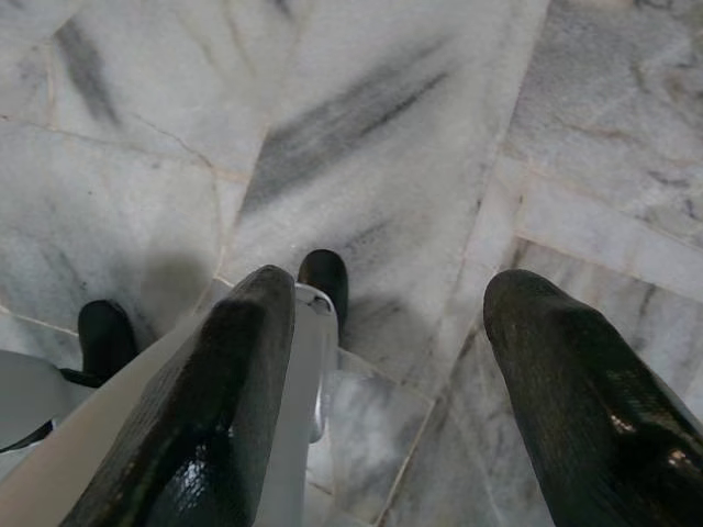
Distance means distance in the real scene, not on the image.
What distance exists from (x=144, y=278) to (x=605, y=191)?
69.1 centimetres

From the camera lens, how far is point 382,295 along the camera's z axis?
656 mm

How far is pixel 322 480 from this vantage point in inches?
26.22

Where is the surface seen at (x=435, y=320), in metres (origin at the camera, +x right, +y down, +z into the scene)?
(0.124, 0.091, 0.657)

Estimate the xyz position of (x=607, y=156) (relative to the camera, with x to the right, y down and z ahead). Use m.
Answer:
(0.378, -0.150, 0.654)

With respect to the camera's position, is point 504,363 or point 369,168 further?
point 369,168

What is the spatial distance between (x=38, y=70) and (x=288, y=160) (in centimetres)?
38.7

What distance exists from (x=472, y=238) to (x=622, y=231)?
0.737ft

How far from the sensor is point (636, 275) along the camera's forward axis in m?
0.660

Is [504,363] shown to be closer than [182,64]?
Yes

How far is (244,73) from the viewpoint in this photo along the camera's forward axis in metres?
0.641

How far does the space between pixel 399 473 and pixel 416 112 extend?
1.750 feet

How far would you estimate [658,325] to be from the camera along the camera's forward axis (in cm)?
66.2

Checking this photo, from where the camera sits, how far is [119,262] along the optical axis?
65.2 centimetres

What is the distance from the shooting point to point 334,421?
66.5 cm

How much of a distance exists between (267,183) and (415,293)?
26.9 cm

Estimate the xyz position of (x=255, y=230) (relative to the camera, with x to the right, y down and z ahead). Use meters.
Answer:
(-0.140, -0.041, 0.649)

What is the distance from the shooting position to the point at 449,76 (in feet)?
2.098

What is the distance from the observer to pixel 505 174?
0.647 m

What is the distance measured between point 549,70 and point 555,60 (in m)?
0.017
